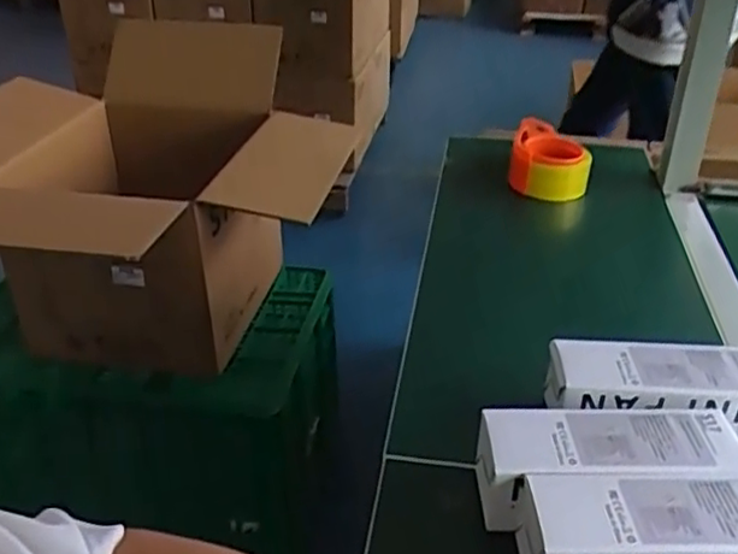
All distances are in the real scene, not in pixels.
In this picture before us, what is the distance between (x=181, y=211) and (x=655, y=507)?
750 millimetres

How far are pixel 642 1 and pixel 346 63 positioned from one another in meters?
1.190

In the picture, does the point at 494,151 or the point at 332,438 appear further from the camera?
the point at 332,438

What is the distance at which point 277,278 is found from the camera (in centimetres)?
149.7

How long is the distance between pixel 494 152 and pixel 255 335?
0.579 m

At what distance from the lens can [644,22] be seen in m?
1.625

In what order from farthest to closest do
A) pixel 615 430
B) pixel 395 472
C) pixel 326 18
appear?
pixel 326 18 → pixel 395 472 → pixel 615 430

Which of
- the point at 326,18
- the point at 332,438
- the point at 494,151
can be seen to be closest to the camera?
the point at 494,151

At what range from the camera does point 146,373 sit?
1299mm

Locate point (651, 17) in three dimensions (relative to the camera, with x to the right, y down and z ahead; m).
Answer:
(0.600, -0.550, 1.611)

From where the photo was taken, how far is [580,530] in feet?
1.490

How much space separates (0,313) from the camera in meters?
1.270

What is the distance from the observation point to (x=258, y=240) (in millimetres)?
1328

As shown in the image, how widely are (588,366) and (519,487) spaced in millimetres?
133

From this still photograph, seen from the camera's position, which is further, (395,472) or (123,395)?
(123,395)

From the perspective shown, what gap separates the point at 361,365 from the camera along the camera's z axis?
5.221 feet

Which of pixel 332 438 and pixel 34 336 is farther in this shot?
pixel 332 438

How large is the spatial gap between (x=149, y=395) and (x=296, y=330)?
277 millimetres

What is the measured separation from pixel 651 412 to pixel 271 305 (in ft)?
3.312

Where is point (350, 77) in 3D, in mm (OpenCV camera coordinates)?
(-63, -692, 2638)

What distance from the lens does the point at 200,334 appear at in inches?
49.28

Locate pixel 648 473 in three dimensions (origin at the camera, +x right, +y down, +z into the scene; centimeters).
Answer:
(18.2, 12.8, 49.4)

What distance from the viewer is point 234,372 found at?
1.298 metres
